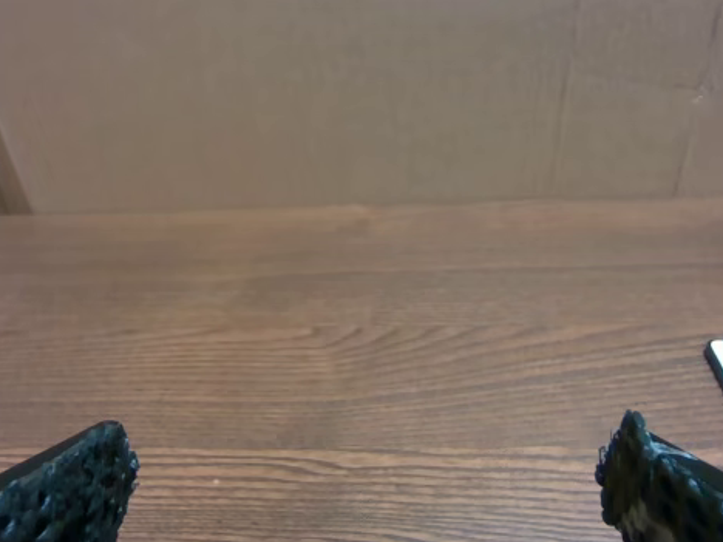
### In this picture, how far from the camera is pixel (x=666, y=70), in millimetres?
about 526 mm

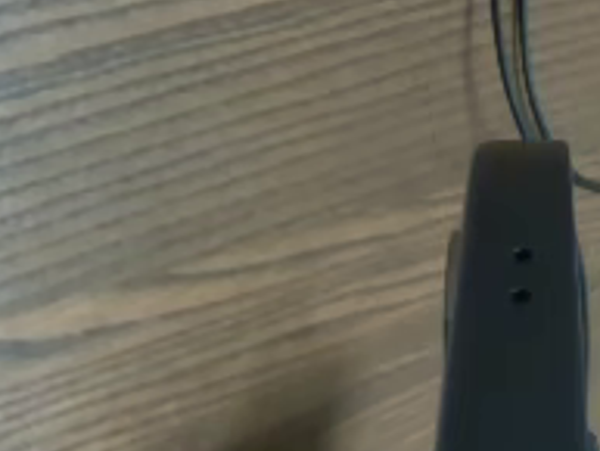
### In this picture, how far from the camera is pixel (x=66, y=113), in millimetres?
about 350 mm

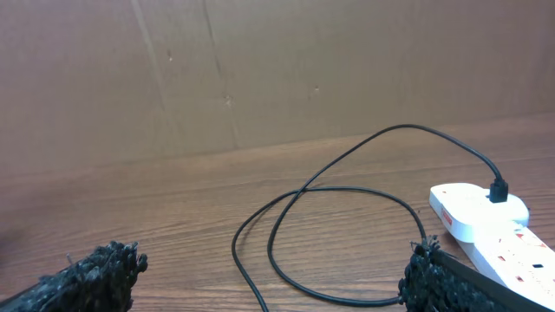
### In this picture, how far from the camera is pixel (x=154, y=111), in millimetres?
about 640 mm

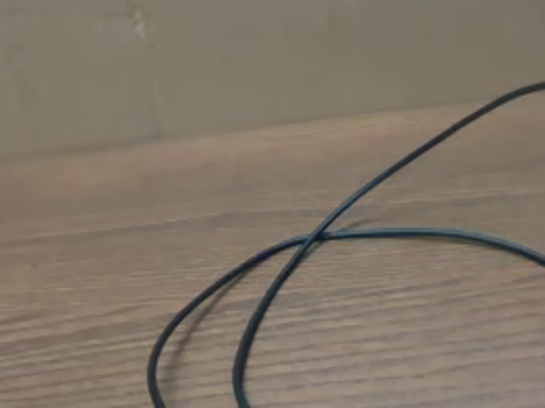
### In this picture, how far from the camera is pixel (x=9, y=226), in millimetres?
about 548 mm

